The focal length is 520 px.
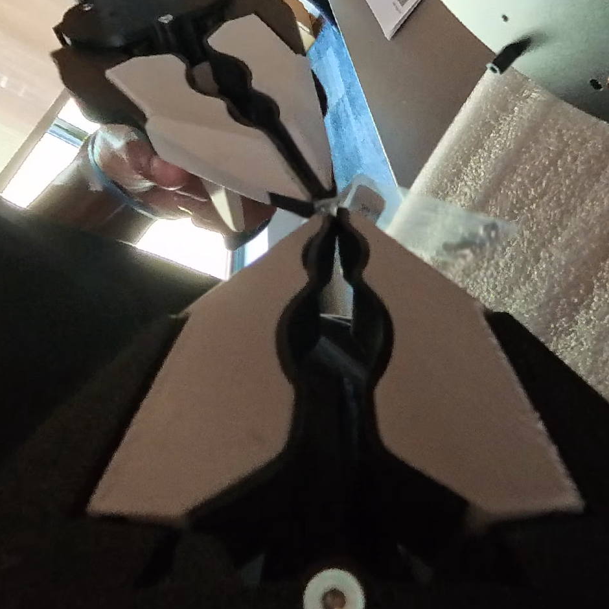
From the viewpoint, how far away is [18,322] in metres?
0.22

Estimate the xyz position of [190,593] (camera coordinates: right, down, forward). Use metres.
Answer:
(-0.011, 0.028, 0.055)

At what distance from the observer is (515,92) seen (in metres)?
0.20

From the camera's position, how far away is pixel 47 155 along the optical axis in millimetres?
2525

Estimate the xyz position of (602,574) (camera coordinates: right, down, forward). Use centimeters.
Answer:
(3.3, 2.9, 5.7)

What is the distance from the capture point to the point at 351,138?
1853mm

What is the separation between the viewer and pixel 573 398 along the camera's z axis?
77 millimetres

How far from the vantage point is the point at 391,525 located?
2.98 inches

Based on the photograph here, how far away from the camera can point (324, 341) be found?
232 mm

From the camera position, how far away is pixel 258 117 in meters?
0.17

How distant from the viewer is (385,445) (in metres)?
0.07
